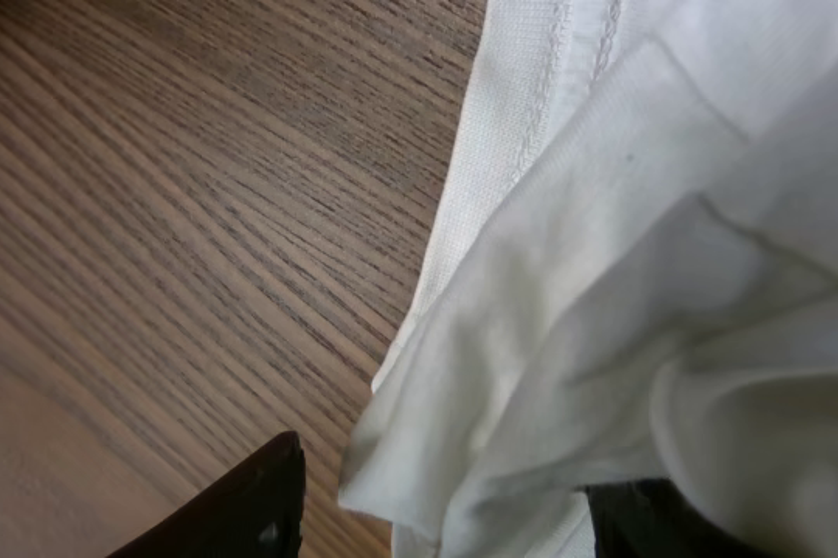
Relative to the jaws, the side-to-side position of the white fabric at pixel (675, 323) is 3.9 cm to the right.
